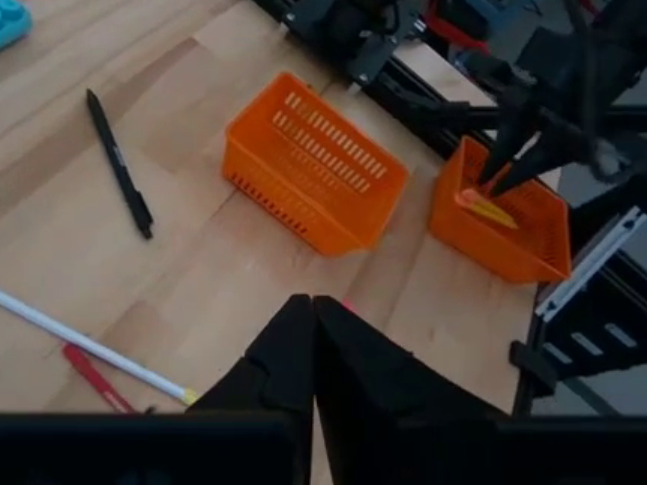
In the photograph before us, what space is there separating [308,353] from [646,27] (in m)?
0.444

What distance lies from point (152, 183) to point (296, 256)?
139mm

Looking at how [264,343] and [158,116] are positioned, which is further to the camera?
[158,116]

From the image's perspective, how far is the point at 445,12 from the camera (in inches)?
85.13

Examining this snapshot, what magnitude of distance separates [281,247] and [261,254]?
0.022m

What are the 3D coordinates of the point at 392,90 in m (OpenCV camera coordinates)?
(0.080, -0.178, 0.581)

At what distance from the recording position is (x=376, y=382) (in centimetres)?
6.8

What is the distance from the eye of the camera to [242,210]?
1.397 ft

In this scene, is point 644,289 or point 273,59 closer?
point 273,59

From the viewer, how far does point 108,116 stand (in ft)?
1.305

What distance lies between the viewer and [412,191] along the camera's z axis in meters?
0.555

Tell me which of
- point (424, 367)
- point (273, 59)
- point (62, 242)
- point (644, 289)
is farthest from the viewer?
point (644, 289)

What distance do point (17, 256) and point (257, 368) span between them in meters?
0.316

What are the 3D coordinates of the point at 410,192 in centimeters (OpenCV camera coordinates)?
(9.5, -5.5, 55.2)

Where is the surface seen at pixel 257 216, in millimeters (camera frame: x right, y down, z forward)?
(-60, -23, 431)

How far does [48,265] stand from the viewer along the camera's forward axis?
0.321 meters

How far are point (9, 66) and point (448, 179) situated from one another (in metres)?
0.428

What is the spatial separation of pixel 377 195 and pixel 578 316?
36.8 cm

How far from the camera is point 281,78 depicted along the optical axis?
0.442 m

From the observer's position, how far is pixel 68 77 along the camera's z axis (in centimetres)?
39.3

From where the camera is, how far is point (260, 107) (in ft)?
1.406

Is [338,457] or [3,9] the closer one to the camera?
[338,457]

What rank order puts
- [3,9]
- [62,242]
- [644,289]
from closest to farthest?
[62,242]
[3,9]
[644,289]
